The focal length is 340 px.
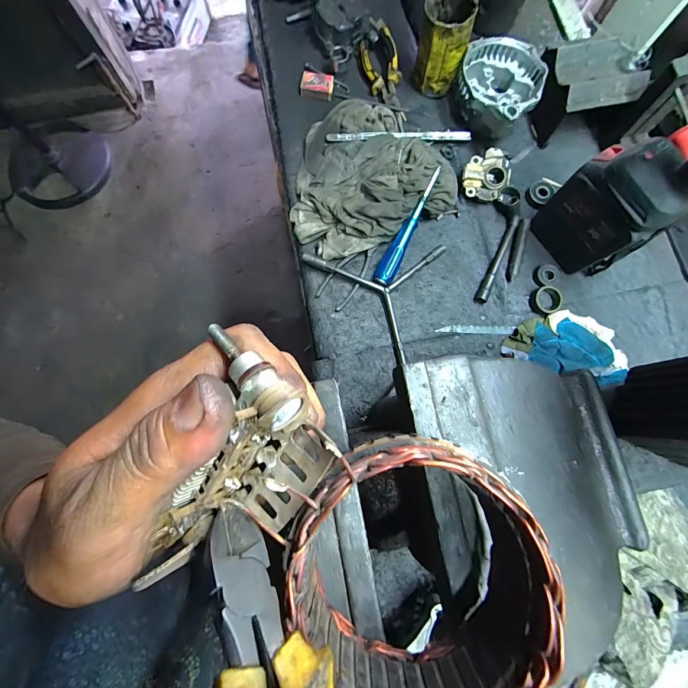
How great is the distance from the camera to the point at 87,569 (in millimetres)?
109

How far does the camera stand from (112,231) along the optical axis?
1505 millimetres

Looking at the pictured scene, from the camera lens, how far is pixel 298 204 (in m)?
0.526

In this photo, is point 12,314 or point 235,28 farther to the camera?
point 235,28

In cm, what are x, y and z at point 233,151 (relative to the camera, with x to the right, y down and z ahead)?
(-50.9, -88.4, 154.1)

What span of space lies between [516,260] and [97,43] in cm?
181.2

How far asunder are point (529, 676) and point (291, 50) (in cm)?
83.1

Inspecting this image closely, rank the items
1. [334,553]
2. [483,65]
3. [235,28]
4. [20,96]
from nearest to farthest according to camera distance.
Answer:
[334,553] → [483,65] → [20,96] → [235,28]

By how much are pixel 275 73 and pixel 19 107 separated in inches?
62.26

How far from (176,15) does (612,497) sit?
2599 mm

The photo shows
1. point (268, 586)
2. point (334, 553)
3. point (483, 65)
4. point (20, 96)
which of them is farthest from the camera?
point (20, 96)

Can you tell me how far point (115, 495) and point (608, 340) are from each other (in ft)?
1.987

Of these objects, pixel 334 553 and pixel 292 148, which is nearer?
pixel 334 553

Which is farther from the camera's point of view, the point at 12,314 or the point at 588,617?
the point at 12,314

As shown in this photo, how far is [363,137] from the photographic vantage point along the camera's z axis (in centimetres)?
55.3

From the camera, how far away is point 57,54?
4.103ft

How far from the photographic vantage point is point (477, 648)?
0.157 meters

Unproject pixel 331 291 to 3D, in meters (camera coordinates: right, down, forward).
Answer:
(-0.018, -0.079, 0.506)

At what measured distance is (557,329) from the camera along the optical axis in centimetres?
49.2

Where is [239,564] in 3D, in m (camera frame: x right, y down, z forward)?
(-0.039, 0.082, 0.124)

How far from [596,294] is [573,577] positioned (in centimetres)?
45.8

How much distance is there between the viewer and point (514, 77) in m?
0.536

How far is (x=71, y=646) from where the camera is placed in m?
0.211
